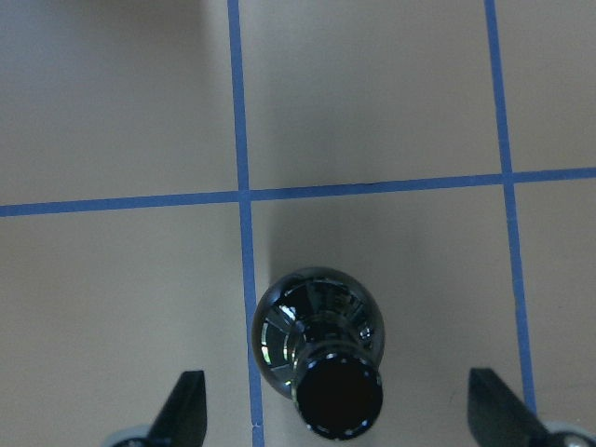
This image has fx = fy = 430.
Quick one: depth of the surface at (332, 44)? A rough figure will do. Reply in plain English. Its depth is about 0.39m.
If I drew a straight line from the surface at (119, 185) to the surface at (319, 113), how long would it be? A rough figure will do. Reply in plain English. That's roughly 0.19m.
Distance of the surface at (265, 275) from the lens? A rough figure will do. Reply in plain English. Maybe 0.38m.
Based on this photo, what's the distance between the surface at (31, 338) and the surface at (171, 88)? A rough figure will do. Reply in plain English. roughly 0.25m
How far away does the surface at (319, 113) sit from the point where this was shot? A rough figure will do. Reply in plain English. 0.39m.
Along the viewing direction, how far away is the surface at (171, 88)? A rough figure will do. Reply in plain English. Somewhere near 0.39m.
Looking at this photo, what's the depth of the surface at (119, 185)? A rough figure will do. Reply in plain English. That's 0.38m.
